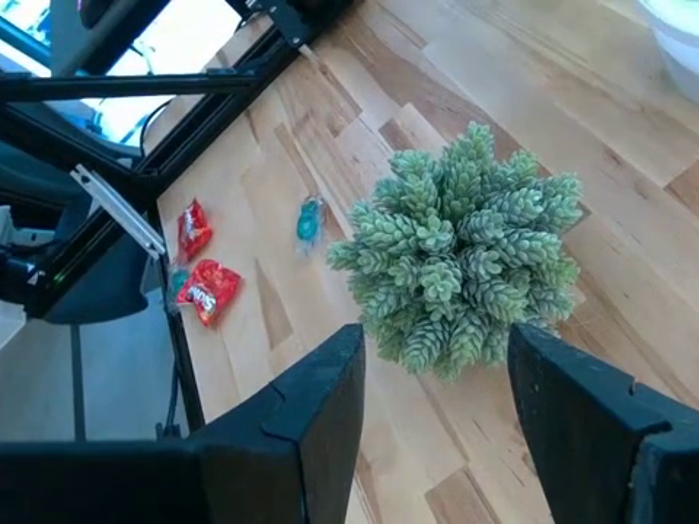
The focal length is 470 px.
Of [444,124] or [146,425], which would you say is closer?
[444,124]

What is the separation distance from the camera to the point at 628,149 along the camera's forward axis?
0.332 m

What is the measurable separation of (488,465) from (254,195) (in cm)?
40.5

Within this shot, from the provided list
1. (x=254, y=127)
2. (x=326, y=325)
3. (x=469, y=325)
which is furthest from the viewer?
(x=254, y=127)

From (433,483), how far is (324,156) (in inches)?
13.99

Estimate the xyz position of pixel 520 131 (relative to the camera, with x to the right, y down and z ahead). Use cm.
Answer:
(14.8, -11.3, 39.3)

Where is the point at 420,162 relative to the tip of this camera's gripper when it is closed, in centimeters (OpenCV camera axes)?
(1.8, -7.5, 15.5)

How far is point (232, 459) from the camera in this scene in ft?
0.134

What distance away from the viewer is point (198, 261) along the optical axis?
1.978 ft

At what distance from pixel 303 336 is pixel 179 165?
1.240 ft

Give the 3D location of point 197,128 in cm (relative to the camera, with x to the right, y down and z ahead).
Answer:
(-21.8, -19.3, 70.6)

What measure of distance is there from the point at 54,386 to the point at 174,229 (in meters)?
2.332

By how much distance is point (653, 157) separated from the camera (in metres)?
0.319

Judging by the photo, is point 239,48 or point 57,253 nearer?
point 239,48

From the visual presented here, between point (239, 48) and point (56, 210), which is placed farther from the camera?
point (56, 210)

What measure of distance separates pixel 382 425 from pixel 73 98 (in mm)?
520

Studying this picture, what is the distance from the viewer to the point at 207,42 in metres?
0.854

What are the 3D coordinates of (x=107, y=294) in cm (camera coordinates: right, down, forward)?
(-64.0, 8.8, 132.1)

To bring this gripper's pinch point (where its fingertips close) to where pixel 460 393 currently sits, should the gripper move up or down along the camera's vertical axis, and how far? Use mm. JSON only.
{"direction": "down", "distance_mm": 79}

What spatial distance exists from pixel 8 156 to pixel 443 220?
1569 mm

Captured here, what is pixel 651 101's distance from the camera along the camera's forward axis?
33.4 cm

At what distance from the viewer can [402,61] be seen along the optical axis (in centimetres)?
51.6

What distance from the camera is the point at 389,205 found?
0.884 ft

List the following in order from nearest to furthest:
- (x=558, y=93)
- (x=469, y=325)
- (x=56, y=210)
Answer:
1. (x=469, y=325)
2. (x=558, y=93)
3. (x=56, y=210)

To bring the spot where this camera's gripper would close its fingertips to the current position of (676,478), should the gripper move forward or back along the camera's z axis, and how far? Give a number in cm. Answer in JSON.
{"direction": "back", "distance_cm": 5.9}

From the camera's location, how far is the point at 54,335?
107.25 inches

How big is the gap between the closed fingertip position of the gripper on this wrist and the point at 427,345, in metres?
0.150
